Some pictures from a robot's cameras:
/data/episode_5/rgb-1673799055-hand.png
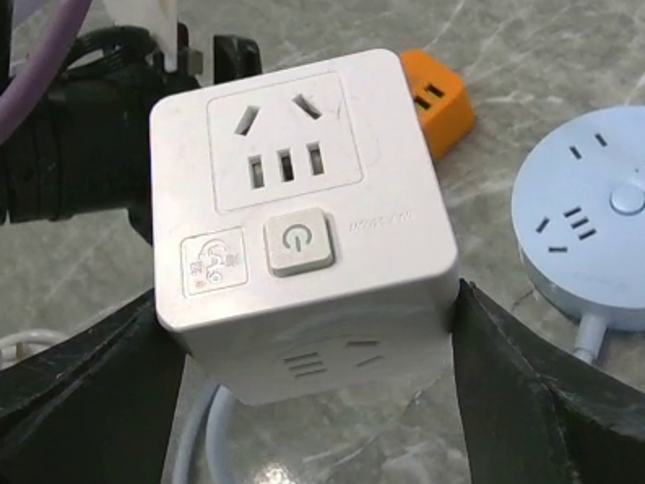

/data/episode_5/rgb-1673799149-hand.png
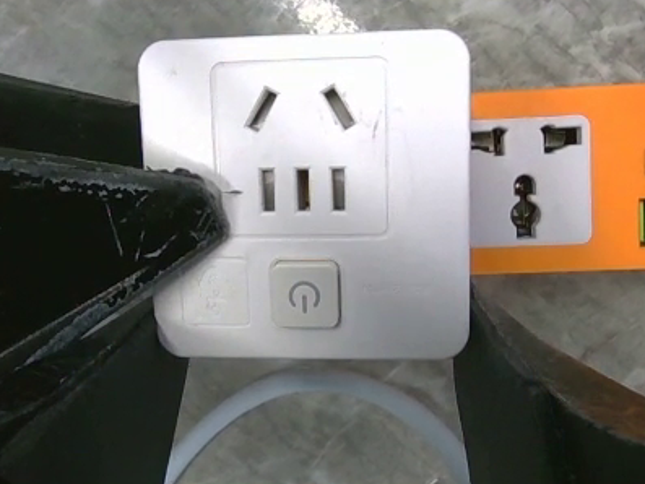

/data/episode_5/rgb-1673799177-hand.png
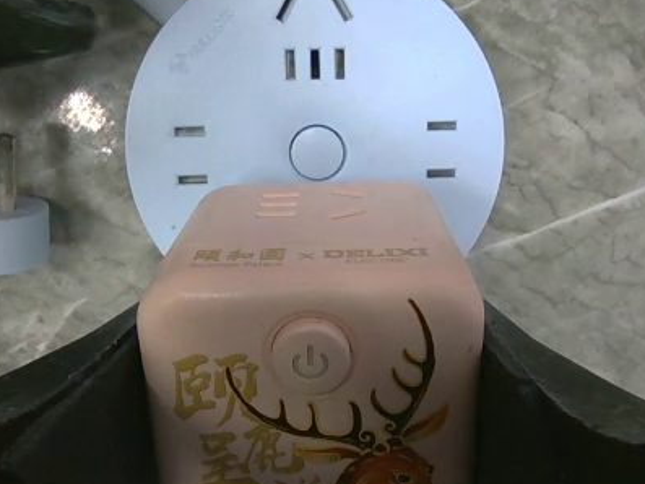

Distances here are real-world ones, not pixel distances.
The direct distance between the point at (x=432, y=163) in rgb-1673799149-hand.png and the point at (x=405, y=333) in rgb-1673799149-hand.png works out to 0.031 metres.
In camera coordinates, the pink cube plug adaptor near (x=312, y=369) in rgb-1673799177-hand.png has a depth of 0.103 metres.
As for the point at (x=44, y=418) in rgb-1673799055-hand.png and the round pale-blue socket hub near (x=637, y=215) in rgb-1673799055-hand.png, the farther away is the round pale-blue socket hub near (x=637, y=215) in rgb-1673799055-hand.png.
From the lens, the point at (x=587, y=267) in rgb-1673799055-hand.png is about 0.268 metres away.
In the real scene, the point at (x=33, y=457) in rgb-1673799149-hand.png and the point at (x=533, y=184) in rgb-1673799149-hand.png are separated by 0.133 metres, point to point.
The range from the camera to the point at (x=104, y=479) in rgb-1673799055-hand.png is 0.102 metres.
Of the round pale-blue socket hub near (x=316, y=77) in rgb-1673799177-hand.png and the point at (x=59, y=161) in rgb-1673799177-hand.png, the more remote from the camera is the point at (x=59, y=161) in rgb-1673799177-hand.png.
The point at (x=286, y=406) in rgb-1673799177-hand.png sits 0.106 metres from the camera.
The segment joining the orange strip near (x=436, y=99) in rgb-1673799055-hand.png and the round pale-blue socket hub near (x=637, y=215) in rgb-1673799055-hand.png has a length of 0.117 metres.
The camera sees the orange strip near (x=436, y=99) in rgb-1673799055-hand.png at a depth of 0.333 metres.
